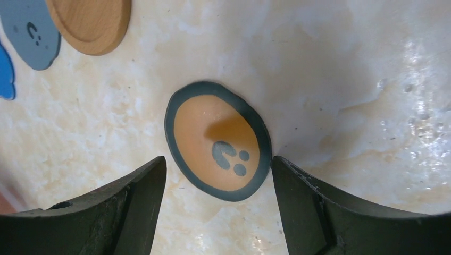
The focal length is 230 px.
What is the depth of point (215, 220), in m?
0.19
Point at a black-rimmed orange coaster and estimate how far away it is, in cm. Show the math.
Pixel: (218, 139)
Opposite edges: (172, 96), (261, 184)
Size in pixels = √((261 - 172)² + (184 - 96)²) = 125 px
Real size ≈ 9.1 cm
Distance from the camera = focal length × real size / size in pixels = 230 × 9.1 / 125 = 16.7 cm
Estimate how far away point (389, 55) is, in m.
0.11
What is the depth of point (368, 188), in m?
0.13
